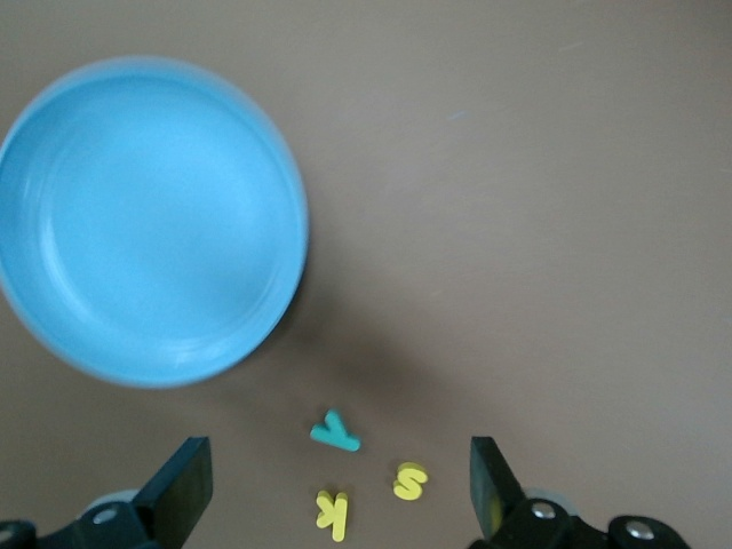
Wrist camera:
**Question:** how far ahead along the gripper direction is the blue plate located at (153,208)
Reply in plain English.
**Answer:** The fingertips would come level with the blue plate located at (153,208) after a forward move of 13.6cm.

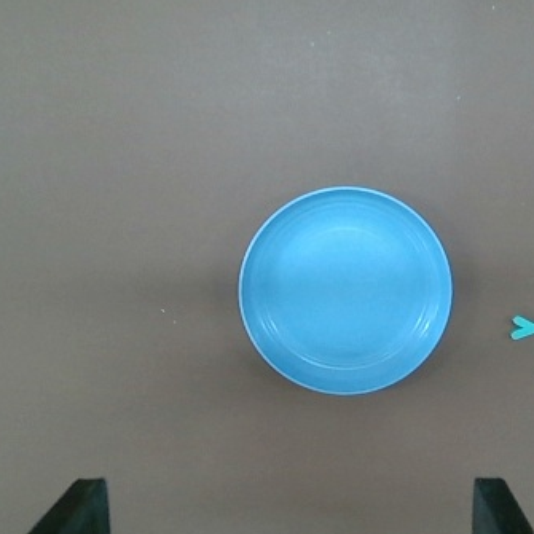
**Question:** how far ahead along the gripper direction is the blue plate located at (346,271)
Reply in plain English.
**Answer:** The fingertips would come level with the blue plate located at (346,271) after a forward move of 42.9cm.

